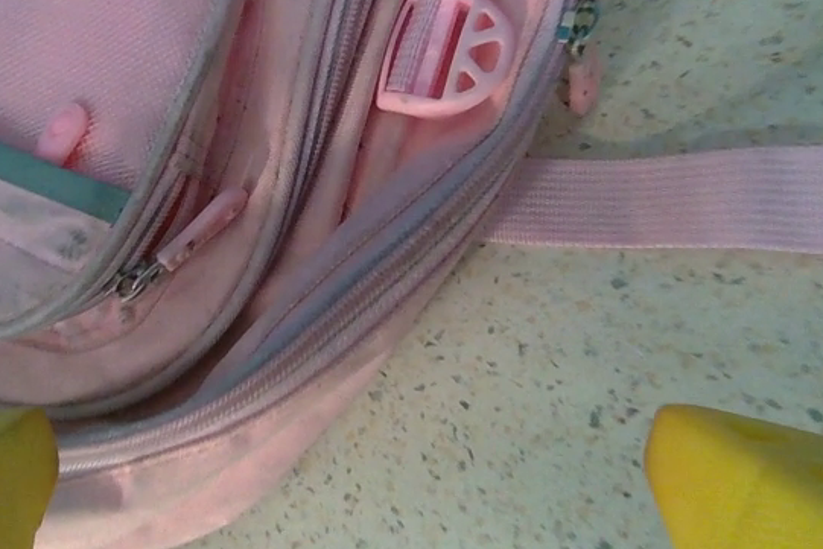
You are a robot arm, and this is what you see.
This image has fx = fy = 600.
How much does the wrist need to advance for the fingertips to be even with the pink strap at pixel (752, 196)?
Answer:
2.4 inches
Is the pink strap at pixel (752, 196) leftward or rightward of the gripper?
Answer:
right
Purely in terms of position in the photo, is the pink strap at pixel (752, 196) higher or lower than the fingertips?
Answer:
higher
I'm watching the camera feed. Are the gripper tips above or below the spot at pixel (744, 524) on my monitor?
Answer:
above
